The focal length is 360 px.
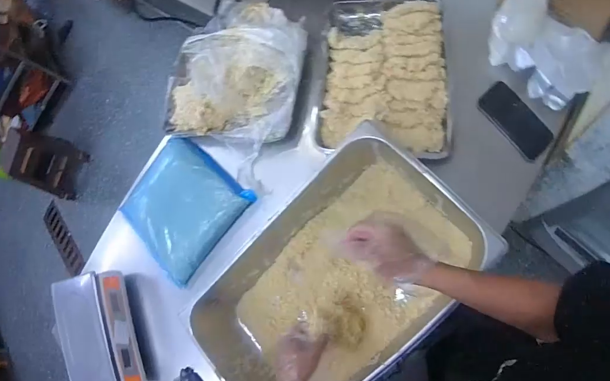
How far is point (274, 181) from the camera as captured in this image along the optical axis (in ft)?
2.598

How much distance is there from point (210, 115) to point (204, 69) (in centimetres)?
11.0

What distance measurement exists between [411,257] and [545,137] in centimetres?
39.1

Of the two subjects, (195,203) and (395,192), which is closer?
(395,192)

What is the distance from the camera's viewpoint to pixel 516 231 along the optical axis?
126.3cm

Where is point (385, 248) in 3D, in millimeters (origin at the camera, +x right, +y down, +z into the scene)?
(108, 78, 479)

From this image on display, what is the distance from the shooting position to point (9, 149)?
1780 millimetres

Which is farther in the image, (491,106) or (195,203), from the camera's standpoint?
(195,203)

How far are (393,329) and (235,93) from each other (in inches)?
23.96

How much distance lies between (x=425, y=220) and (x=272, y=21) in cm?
59.6

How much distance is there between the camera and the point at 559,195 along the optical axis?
74.9cm

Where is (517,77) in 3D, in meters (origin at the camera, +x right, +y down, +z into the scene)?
(0.439, -0.223, 0.625)

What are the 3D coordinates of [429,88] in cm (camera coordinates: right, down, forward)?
(24.6, -19.7, 66.2)

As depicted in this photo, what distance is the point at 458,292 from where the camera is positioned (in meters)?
0.445

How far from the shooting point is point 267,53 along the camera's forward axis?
756 millimetres

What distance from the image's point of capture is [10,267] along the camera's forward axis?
1.713 m

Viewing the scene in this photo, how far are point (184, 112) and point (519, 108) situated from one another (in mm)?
746

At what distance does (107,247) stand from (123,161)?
3.984ft

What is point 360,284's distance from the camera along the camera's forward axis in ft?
2.170

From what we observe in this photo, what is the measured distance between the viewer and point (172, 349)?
782 millimetres
